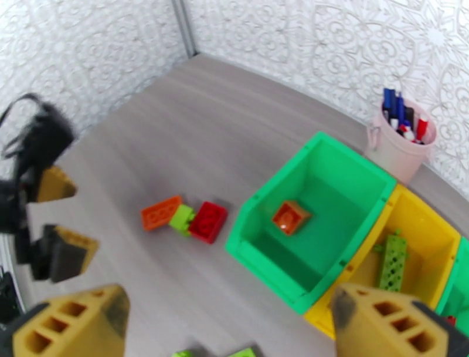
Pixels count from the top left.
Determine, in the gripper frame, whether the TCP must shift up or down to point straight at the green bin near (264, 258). Down.
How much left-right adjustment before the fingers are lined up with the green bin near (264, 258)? 1.2 inches right.
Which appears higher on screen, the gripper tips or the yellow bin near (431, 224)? The yellow bin near (431, 224).
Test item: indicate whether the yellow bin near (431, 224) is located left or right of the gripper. Right.
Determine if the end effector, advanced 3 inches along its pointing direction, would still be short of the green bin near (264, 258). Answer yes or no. Yes.
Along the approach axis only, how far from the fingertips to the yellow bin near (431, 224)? 4.1 inches.
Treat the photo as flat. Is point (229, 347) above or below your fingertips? Below.
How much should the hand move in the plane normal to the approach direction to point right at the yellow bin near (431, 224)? 9.3 inches right; 2.3 inches down.
